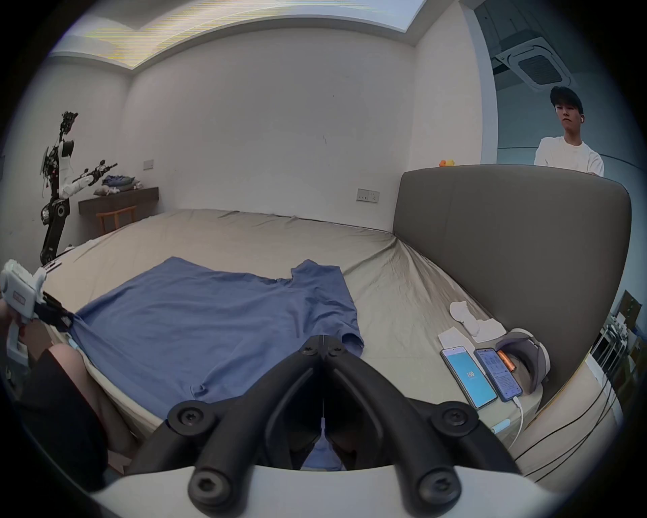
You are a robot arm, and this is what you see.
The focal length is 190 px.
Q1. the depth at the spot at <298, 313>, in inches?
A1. Around 16.1in

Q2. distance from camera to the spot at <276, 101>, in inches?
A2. Around 44.4in

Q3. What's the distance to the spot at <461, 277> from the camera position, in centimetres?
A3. Around 61.9cm

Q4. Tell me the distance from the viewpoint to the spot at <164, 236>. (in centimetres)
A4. Around 75.5cm

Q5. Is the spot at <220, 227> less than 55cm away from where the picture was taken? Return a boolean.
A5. False

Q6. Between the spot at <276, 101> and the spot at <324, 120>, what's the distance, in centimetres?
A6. Around 41.5cm

